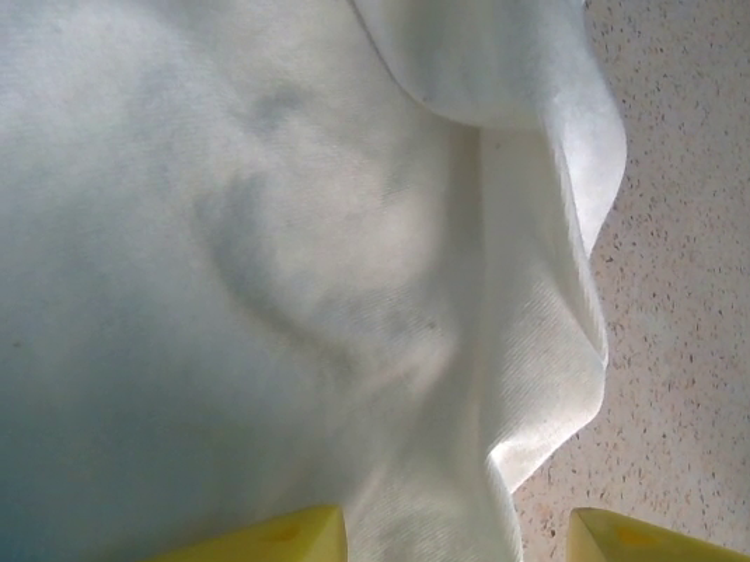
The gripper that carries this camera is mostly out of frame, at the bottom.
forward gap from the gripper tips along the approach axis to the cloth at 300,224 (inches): 1.3
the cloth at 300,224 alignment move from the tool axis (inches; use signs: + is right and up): [-1.2, 1.8]
